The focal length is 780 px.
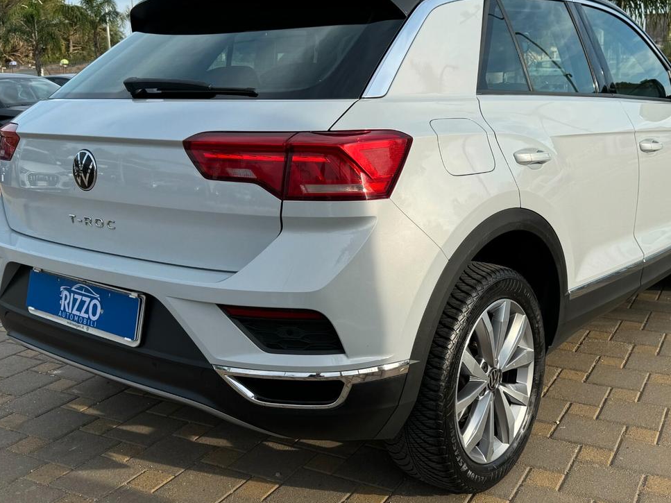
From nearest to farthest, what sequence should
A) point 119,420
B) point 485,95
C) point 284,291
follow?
1. point 284,291
2. point 485,95
3. point 119,420

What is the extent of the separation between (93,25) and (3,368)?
133ft

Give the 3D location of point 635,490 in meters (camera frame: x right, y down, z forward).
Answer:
(0.98, 0.78, 2.55)

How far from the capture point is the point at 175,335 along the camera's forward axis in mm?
2222

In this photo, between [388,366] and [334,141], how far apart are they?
24.6 inches

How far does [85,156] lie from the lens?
7.92 feet

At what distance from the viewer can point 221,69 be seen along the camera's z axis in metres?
2.40

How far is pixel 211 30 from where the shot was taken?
261 centimetres

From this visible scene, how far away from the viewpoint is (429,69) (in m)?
2.36

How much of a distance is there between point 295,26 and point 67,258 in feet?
3.37

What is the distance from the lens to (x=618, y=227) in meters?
3.17

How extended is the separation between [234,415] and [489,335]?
83 centimetres

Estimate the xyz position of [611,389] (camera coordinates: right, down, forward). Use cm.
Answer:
(119, 60, 333)

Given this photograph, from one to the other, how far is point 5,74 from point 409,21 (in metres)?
11.5

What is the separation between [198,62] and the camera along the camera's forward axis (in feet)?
8.25

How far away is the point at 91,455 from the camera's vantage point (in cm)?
292

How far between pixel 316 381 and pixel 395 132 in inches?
27.6

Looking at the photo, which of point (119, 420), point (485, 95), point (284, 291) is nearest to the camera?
point (284, 291)

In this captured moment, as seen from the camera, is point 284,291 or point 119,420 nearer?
point 284,291

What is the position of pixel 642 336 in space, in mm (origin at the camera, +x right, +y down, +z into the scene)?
(1574, 438, 3953)

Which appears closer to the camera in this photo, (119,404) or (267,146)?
(267,146)

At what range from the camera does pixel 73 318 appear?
8.23 ft
